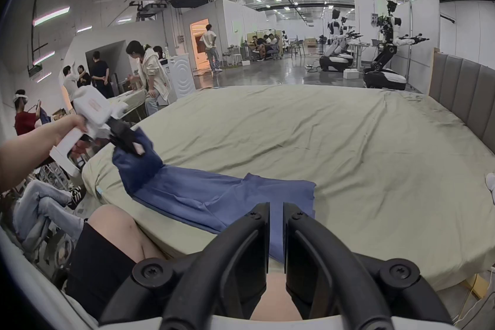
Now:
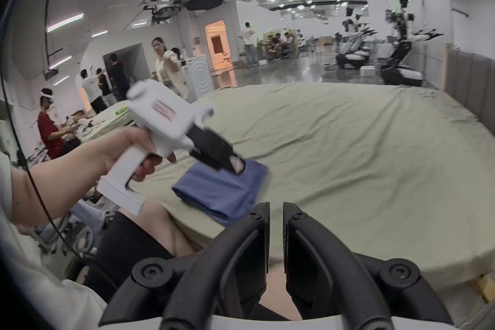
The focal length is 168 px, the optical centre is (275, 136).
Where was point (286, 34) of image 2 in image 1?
[271, 35]
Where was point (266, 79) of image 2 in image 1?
[248, 80]
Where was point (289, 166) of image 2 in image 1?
[271, 173]
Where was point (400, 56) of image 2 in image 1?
[385, 60]
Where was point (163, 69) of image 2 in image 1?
[144, 68]
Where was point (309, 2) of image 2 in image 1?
[295, 4]
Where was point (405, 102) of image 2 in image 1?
[390, 105]
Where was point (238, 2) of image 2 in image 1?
[224, 1]
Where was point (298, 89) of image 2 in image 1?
[281, 91]
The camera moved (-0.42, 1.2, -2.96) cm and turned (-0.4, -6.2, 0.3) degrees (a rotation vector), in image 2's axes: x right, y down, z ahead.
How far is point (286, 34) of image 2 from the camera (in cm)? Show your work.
Same point in image 1: (271, 35)
Lens distortion: too large to triangulate
Depth by eye ≈ 636.9 cm
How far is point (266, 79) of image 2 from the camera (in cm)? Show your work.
Same point in image 1: (248, 80)
Lens distortion: small
Corrected for the turn = (248, 80) rotated by (0.4, 6.2, -0.3) degrees = (266, 79)
Parallax in x = 266 − 266 = 0 px, too small to triangulate
Depth by eye ≈ 388.2 cm
